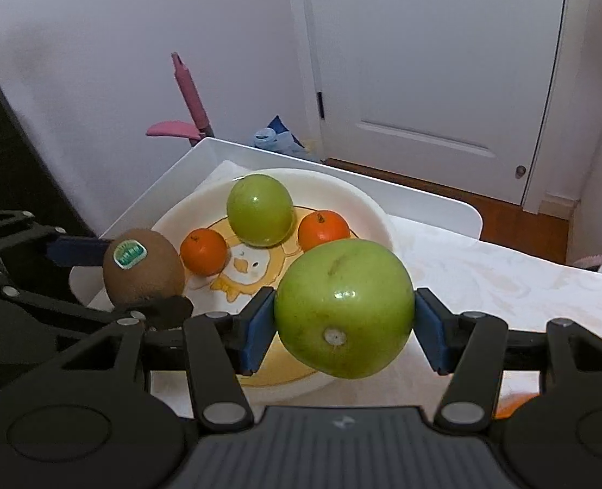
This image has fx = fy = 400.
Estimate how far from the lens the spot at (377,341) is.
~12.0cm
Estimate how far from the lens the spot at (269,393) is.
~22.1cm
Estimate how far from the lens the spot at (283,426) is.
~5.8cm
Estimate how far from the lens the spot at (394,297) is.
~12.2cm
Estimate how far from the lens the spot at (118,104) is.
~77.2cm
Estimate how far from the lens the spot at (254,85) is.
~114.9cm
